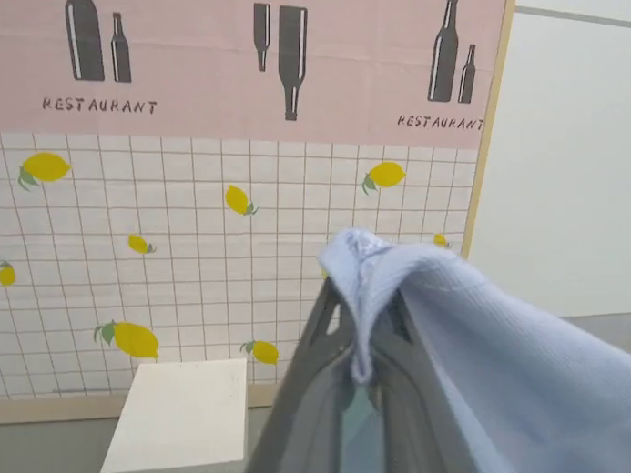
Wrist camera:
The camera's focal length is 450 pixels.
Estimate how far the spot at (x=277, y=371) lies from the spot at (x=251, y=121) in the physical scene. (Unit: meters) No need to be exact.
I get 0.55 meters.
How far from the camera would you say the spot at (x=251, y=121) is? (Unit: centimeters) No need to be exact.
Somewhere near 79 centimeters.
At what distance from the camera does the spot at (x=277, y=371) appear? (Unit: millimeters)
Somewhere near 998 millimeters.
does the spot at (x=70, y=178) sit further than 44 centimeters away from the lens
Yep
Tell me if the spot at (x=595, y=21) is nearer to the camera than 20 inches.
Nope
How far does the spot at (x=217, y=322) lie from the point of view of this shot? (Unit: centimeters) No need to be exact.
Somewhere near 93 centimeters.
